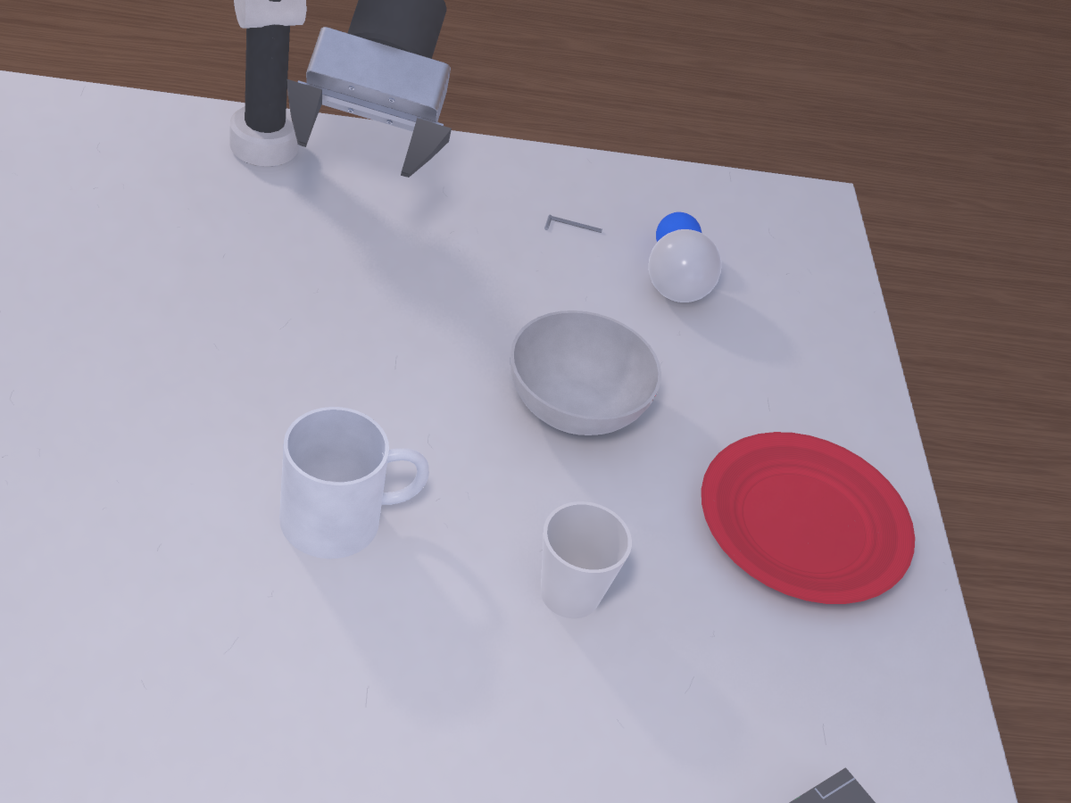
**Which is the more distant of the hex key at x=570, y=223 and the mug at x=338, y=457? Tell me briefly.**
The hex key is further away.

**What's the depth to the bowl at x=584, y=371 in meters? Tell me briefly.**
The depth is 1.32 metres.

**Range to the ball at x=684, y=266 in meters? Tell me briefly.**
That's 1.37 metres.

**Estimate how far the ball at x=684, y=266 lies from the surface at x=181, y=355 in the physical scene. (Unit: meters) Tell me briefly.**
Straight line: 0.48 metres.

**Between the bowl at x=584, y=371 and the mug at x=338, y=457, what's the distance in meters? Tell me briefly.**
Best guess: 0.27 metres.

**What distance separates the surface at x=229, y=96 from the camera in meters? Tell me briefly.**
Approximately 2.63 metres.

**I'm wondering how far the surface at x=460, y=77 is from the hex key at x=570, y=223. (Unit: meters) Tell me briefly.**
They're about 1.42 metres apart.

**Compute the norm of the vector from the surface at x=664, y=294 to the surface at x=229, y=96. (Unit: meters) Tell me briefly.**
The distance is about 1.49 metres.

